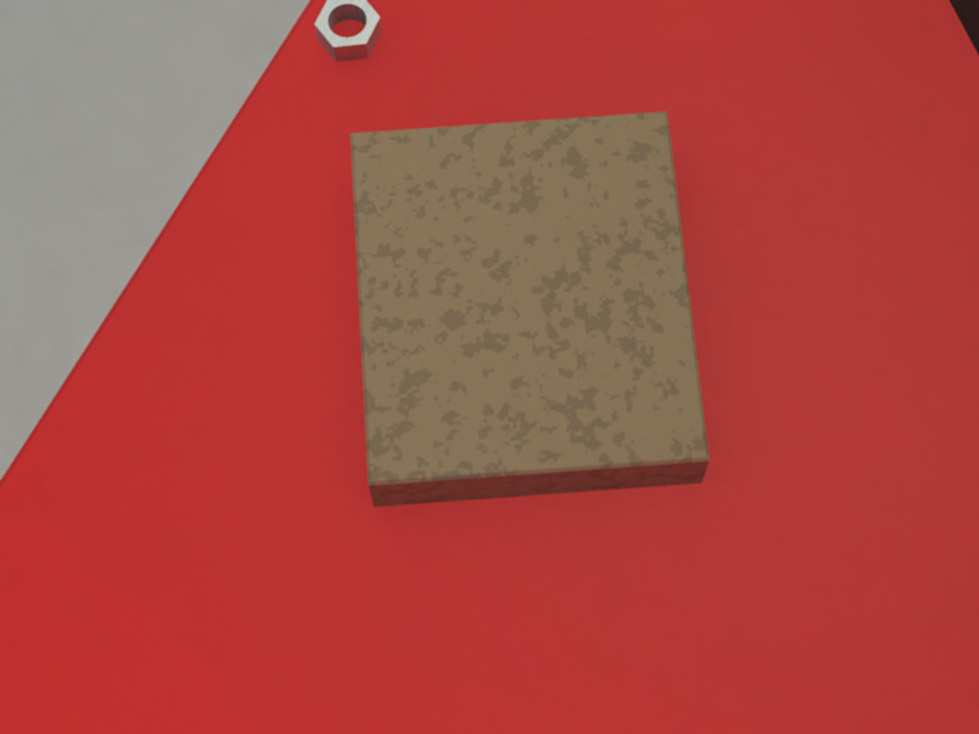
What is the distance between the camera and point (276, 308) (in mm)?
491

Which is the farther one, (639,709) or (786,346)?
(786,346)

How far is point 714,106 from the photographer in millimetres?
511

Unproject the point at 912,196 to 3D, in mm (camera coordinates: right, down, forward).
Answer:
(116, -47, 501)

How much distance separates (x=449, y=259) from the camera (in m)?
0.473

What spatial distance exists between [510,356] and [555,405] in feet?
0.058

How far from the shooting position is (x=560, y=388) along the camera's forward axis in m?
0.460

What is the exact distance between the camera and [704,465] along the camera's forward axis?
1.500ft

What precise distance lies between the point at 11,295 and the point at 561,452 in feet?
3.670

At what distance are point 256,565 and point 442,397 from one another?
0.212 ft

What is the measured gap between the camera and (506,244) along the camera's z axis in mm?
474

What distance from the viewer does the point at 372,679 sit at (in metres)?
0.455

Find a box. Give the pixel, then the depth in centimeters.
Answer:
(524,311), 46.7 centimeters

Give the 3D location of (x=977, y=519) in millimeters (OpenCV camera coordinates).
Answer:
(126, 39, 468)

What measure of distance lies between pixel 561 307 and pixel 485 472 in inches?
1.91

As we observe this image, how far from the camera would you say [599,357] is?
463 millimetres
